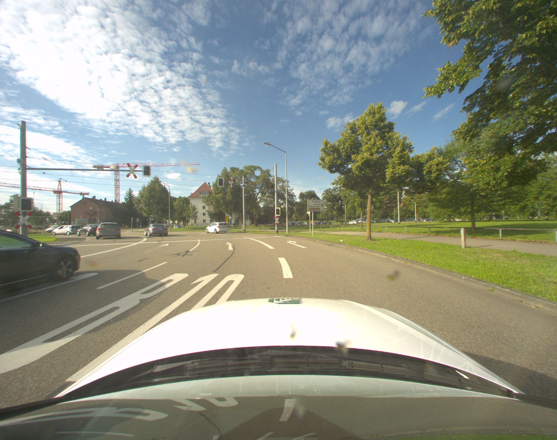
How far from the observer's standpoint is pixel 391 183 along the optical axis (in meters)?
12.3

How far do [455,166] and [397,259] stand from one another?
1274 centimetres

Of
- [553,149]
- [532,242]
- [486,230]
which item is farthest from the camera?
[486,230]

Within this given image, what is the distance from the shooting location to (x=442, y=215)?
156 feet

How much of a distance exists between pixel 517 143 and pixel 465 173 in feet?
4.92

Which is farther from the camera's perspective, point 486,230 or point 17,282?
point 486,230

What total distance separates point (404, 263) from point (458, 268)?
5.15 feet

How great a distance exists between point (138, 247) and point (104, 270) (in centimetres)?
689

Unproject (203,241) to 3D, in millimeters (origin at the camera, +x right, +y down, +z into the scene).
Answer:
(-6153, 1778, 16258)

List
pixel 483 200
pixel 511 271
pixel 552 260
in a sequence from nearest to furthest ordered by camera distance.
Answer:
pixel 511 271
pixel 552 260
pixel 483 200

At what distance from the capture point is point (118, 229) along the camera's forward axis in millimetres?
19686

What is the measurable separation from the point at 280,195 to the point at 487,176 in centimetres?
4640

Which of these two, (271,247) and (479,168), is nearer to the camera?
(479,168)

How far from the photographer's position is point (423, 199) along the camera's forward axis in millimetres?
12092

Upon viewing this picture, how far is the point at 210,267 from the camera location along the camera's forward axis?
684 cm

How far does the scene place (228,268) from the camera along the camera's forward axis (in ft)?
21.6

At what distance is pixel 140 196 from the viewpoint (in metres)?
44.1

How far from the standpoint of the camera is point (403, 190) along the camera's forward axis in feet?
42.4

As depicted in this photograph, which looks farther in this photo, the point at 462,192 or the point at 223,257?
the point at 462,192

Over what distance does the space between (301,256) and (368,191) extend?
8171 millimetres

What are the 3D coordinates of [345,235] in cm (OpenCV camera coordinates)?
(584, 155, 1922)

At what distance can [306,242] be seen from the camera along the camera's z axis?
15.3 m

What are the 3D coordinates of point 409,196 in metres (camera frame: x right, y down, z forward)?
(7.69, -1.34, 12.65)
